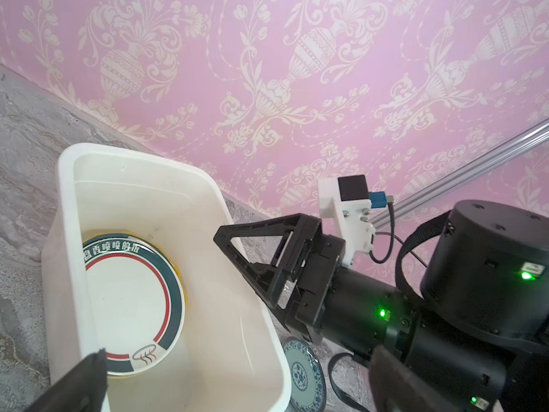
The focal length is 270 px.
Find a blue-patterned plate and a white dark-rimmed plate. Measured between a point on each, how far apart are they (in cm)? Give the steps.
Blue-patterned plate: pixel (309, 394), depth ≈ 60.0 cm
White dark-rimmed plate: pixel (135, 287), depth ≈ 40.7 cm
Offset in the image plane ≈ 41.6 cm
Depth offset = 60.0 - 40.7 = 19.3 cm
Distance = √(offset in the image plane² + depth offset²) = √(41.6² + 19.3²) = 45.9 cm
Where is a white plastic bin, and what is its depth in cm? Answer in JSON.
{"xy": [210, 399], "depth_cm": 39.3}
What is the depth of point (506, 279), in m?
0.136
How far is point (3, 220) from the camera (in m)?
0.376
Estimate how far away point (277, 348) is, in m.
0.348
